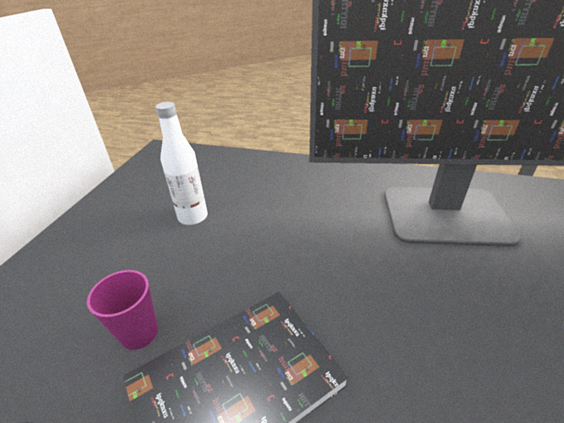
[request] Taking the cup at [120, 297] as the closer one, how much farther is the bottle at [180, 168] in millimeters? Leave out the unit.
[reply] 125
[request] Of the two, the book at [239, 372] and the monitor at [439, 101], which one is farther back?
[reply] monitor
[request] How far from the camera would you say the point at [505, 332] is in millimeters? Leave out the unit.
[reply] 473
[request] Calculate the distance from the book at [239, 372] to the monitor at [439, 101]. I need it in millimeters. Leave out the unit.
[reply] 489
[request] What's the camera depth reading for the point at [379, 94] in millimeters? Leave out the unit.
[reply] 534
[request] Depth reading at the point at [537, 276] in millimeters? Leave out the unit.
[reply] 547
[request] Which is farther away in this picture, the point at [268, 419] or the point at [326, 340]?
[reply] point at [326, 340]
